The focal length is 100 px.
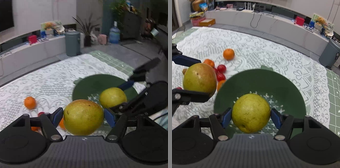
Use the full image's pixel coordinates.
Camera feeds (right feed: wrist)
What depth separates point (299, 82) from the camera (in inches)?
13.38

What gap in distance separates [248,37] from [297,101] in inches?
17.26

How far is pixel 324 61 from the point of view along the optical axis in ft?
3.668

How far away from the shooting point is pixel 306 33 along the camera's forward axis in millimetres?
1150

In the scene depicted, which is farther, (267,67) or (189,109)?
(267,67)

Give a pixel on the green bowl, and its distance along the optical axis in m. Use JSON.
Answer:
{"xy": [292, 87], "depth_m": 0.224}

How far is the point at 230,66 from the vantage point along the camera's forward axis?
0.345 metres

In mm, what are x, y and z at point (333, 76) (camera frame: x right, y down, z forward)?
(426, -44, 401)

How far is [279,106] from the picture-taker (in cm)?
26.7

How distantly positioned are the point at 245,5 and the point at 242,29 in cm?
50.7

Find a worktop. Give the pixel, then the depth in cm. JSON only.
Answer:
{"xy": [266, 42], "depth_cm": 47.5}

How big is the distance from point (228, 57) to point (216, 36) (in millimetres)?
257

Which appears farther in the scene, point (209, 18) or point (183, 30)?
point (209, 18)

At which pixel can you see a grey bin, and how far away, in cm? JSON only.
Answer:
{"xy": [331, 54], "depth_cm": 96.3}

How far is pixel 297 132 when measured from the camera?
0.534ft

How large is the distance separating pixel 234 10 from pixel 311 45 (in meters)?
1.424

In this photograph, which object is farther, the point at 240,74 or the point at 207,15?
the point at 207,15

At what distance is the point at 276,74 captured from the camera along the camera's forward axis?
23.7 centimetres

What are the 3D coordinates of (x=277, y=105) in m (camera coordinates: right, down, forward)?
(0.063, 0.061, 0.269)

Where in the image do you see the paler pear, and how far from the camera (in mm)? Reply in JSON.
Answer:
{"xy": [251, 115], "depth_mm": 115}

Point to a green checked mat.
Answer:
(336,90)

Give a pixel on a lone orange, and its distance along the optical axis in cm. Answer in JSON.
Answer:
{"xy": [228, 54], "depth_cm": 34.1}

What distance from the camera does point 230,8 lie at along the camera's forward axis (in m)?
1.421
